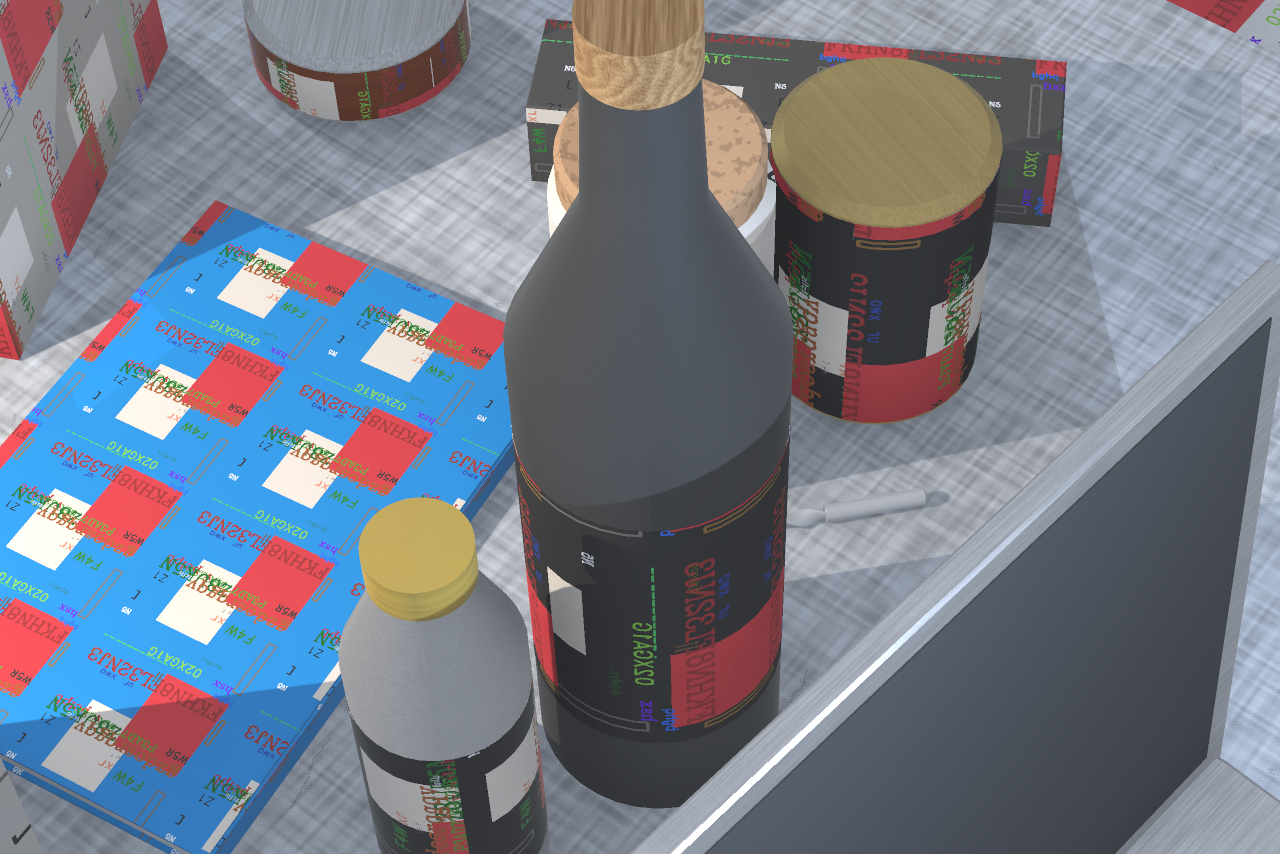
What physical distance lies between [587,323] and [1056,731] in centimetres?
16.4

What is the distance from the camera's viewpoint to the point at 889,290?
819 millimetres

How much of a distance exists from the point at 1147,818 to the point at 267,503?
0.304 meters

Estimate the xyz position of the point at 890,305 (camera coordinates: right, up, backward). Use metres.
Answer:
(0.081, 0.039, -0.825)

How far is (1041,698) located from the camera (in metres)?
0.644

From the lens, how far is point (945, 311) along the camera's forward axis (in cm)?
83.7

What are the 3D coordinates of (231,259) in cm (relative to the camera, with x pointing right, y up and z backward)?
(-14.7, 6.0, -91.8)

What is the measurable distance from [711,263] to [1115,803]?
21.7 cm

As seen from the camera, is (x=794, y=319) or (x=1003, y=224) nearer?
(x=794, y=319)

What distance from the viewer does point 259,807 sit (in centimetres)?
79.2

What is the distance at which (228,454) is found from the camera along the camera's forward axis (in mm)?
865

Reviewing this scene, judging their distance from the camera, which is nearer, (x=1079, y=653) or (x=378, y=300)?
(x=1079, y=653)

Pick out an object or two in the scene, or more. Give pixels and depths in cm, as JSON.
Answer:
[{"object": "can", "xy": [883, 234], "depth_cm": 79.8}]

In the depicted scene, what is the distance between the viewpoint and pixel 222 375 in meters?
0.886

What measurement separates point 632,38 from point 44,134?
0.385 m

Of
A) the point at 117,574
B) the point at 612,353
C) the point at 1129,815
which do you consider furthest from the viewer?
the point at 117,574

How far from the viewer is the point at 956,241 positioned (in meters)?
0.810

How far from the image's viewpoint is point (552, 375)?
645 mm
